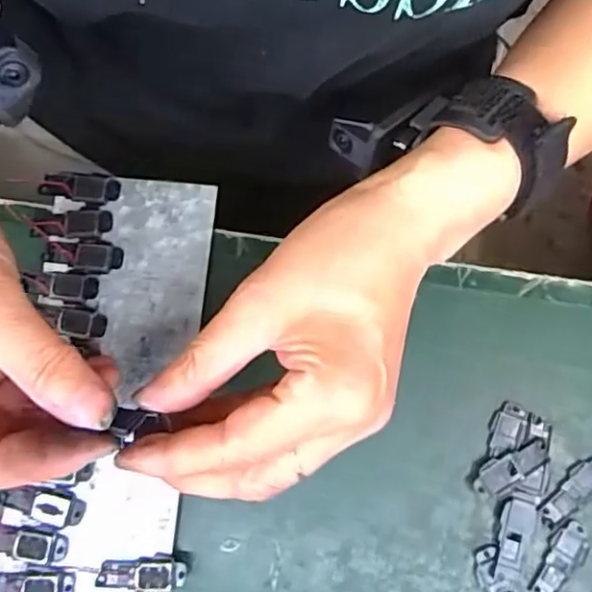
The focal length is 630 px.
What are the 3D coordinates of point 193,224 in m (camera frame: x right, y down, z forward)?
(-0.051, -0.036, 0.314)

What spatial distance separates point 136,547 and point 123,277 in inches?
4.98

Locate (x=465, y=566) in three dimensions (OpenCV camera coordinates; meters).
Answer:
(0.079, 0.126, 0.301)

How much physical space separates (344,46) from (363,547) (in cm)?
22.5

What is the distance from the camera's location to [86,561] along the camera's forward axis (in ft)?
0.965

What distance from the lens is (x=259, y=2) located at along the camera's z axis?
0.754 feet

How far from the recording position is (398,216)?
9.18 inches

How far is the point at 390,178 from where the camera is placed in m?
0.241

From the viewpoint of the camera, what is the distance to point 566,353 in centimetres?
31.2

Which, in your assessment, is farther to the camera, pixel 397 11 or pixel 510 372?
pixel 510 372

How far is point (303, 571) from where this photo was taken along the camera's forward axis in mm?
301

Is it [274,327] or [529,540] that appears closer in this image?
[274,327]

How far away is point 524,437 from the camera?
305 millimetres

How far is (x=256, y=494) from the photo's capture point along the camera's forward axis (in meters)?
0.226

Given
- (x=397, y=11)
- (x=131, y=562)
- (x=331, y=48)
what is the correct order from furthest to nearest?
(x=131, y=562) > (x=331, y=48) > (x=397, y=11)

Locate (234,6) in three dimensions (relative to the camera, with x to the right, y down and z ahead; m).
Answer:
(-0.024, -0.111, 0.236)

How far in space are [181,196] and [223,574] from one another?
0.598 ft

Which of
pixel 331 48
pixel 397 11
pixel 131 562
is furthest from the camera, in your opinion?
pixel 131 562

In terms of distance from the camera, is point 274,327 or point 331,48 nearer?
point 274,327

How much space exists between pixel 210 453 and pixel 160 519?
0.351ft

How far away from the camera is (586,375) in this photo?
310 millimetres

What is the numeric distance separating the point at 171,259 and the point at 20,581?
16.1cm

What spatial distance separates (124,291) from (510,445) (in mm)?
201
